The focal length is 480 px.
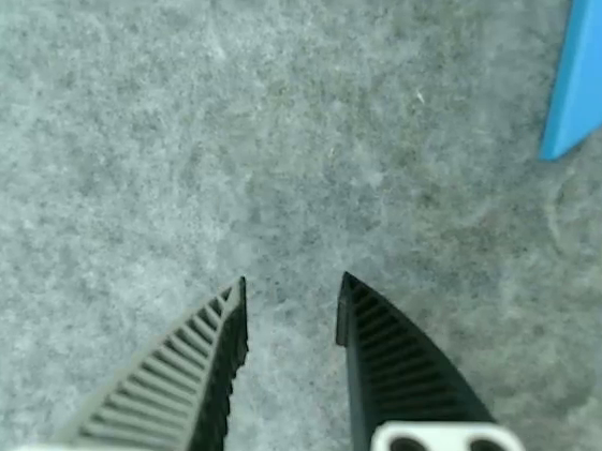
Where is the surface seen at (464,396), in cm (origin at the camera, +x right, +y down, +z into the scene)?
(2.9, 3.1, 8.7)

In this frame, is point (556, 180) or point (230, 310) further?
point (556, 180)

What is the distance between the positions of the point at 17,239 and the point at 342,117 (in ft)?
0.31

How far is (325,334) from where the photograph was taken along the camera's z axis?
0.14 meters

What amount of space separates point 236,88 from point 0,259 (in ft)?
0.26

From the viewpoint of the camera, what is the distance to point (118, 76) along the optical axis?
4.96 inches

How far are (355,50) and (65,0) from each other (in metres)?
0.07

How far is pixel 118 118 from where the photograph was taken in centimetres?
12.8

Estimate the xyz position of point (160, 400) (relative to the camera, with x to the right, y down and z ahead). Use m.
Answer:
(-0.025, 0.031, 0.085)

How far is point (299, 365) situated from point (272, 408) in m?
0.02

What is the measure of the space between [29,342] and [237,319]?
0.07 meters

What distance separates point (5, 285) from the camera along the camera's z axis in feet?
0.44

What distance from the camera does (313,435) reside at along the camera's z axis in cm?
14.5

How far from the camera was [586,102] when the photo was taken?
4.80 inches

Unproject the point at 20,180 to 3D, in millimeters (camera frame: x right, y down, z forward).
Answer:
(-75, -12, 130)

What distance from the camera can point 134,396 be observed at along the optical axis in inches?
3.40

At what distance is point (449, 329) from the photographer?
140 millimetres

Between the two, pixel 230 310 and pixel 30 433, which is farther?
pixel 30 433

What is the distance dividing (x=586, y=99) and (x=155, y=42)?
0.11 meters

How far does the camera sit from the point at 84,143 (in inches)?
5.07

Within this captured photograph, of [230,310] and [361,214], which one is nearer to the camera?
[230,310]
